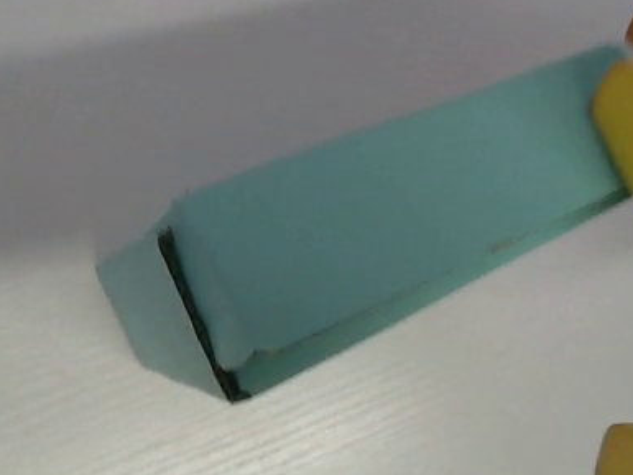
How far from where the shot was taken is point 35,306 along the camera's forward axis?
21.0 cm

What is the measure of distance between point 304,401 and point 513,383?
10.9 centimetres

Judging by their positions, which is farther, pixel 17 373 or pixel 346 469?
pixel 346 469

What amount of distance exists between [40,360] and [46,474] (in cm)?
3.8

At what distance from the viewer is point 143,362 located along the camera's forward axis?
0.218 meters

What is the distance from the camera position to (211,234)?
0.124 m

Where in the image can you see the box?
(392, 230)

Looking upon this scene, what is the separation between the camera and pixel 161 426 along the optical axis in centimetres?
23.0

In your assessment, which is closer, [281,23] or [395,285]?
[395,285]

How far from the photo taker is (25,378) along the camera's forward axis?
0.682 feet

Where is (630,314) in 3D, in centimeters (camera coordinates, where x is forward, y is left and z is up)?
(34.9, -16.2, -4.0)

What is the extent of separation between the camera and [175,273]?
0.433 feet

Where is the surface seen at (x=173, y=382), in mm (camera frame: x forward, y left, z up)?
(232, 52, -53)

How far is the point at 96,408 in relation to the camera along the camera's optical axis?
0.219 m

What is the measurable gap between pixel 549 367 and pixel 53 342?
23.0 cm

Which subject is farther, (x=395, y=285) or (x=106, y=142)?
(x=106, y=142)

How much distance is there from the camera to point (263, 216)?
0.422 ft

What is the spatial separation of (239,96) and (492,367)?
0.168 meters
